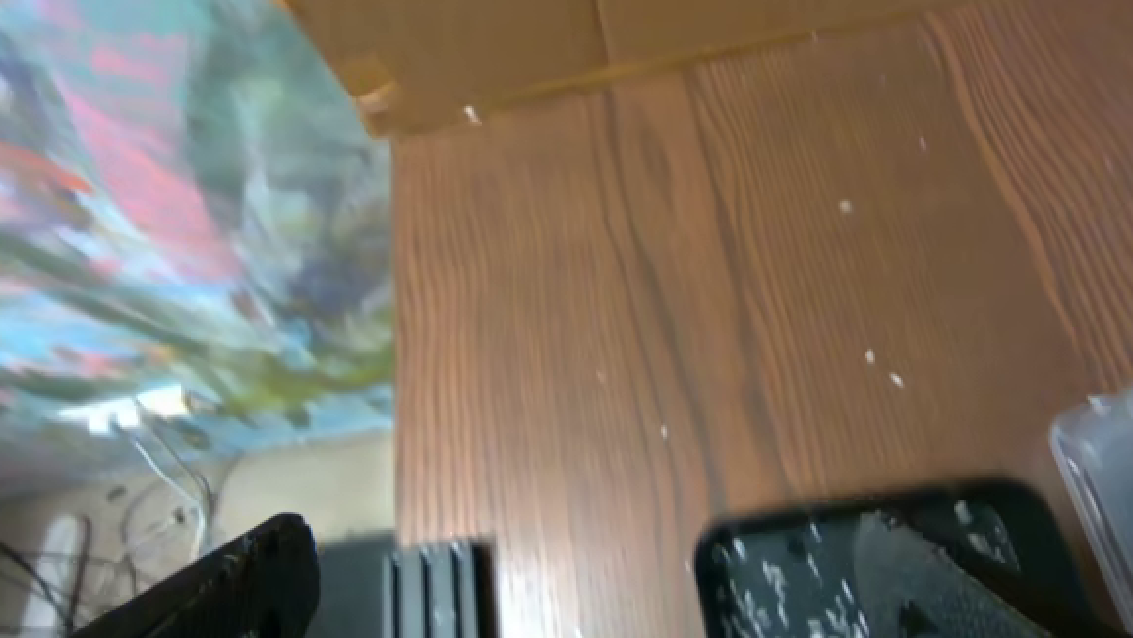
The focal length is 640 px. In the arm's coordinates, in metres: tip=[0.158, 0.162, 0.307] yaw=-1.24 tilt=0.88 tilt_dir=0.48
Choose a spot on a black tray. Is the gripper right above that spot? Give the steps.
Black tray: at (783, 617)
Spot straight below the gripper: (666, 589)
Error right in the picture ≈ 0.066 m
Error up in the picture ≈ -0.015 m
Picture right, in the arm's axes = (cos(yaw), sin(yaw)) = (cos(-1.24), sin(-1.24)) = (0.325, -0.946)
Picture up, in the arm's axes = (-sin(yaw), cos(yaw)) = (0.946, 0.325)
Move = error right * picture right + error up * picture up = 0.066 * (0.325, -0.946) + (-0.015) * (0.946, 0.325) = (0.007, -0.067) m
Target = tip + move = (0.158, 0.162) + (0.007, -0.067) = (0.165, 0.095) m
Distance to move = sqrt(0.007^2 + (-0.067)^2) = 0.067 m
Lined up (within 0.02 m)? 0.067 >= 0.02, so no
